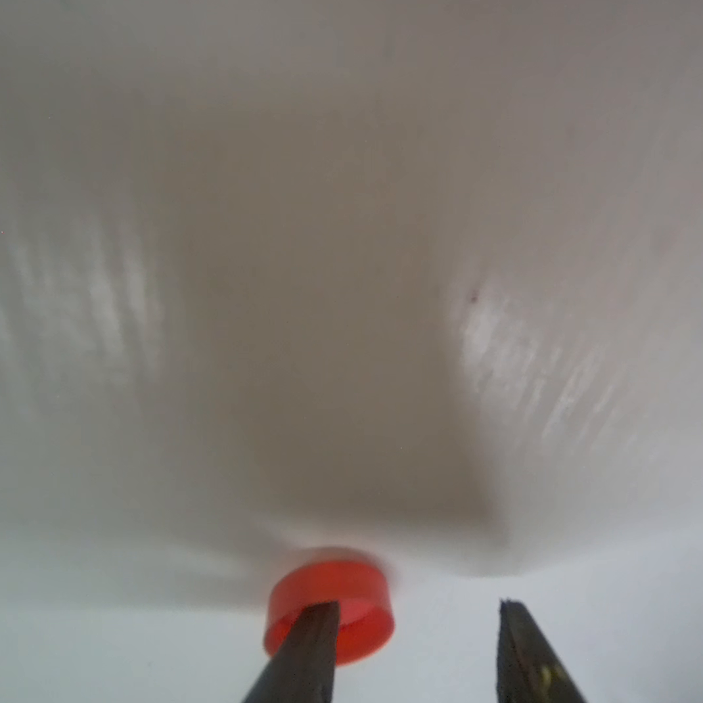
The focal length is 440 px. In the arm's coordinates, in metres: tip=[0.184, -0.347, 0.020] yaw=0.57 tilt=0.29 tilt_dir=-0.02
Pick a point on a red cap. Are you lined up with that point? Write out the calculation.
Red cap: at (335, 580)
Where the gripper would land: (408, 595)
Offset right in the image ≈ -0.014 m
Offset up in the image ≈ 0.016 m
Image right, in the arm's axes = (cos(yaw), sin(yaw)) = (cos(0.57), sin(0.57)) = (0.842, 0.540)
Image up, in the arm's axes = (-sin(yaw), cos(yaw)) = (-0.540, 0.842)
Move = offset right × image right + offset up × image up = -0.014 × (0.842, 0.540) + 0.016 × (-0.540, 0.842) = (-0.020, 0.006) m
Target = tip + move = (0.184, -0.347) + (-0.020, 0.006) = (0.164, -0.341) m
Distance to move = √((-0.020)² + 0.006²) = 0.021 m
Lined up (within 0.02 m)? 0.021 ≥ 0.02, so no
